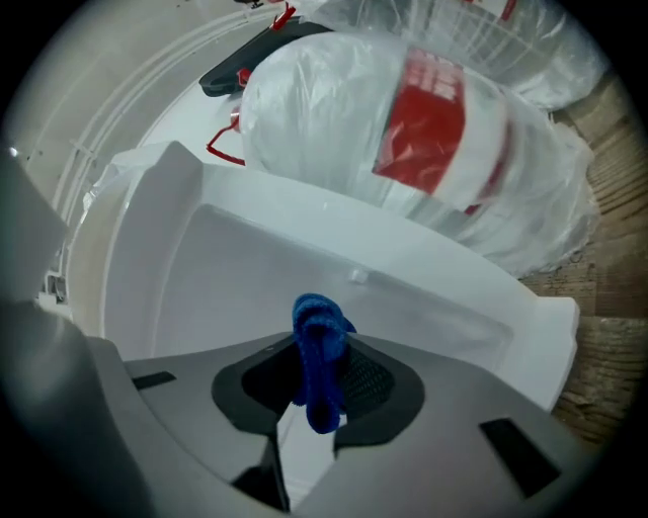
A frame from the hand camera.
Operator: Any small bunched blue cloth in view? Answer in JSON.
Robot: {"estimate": true}
